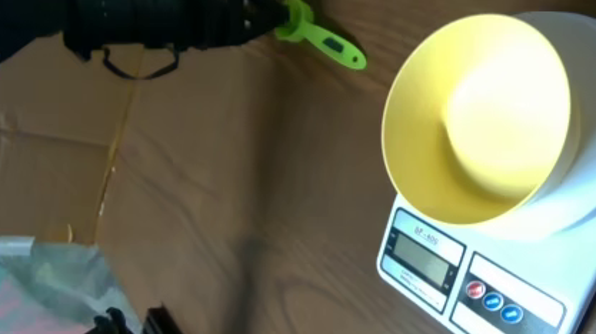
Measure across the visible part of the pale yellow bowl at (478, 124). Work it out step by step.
True size ≈ 11.5 cm
Edge pixels: (445, 26), (506, 212)
Apparent size = √((506 − 445)² + (212 − 26)²) = 196 px
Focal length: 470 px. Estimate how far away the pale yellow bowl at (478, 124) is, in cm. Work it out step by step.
Distance from the camera = focal length × true size ÷ apparent size = 470 × 11.5 ÷ 196 = 27.6 cm
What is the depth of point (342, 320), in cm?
41.9
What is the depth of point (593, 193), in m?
0.248
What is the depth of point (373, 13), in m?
0.440
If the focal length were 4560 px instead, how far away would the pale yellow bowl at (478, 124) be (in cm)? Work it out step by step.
Distance from the camera = focal length × true size ÷ apparent size = 4560 × 11.5 ÷ 196 = 267.6 cm
